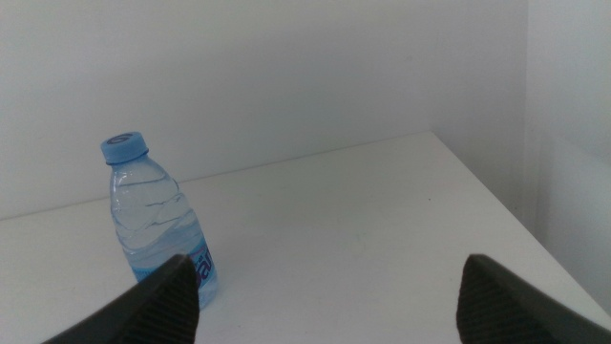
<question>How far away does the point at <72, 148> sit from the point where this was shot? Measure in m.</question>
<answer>About 0.612 m</answer>
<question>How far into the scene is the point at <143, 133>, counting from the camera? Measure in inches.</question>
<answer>About 24.0 in</answer>
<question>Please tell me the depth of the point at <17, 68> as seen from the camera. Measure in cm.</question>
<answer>About 55.6 cm</answer>
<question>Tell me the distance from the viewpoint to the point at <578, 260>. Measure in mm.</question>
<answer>About 579 mm</answer>
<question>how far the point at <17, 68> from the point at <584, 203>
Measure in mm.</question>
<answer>About 740 mm</answer>
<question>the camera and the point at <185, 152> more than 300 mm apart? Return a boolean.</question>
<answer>True</answer>
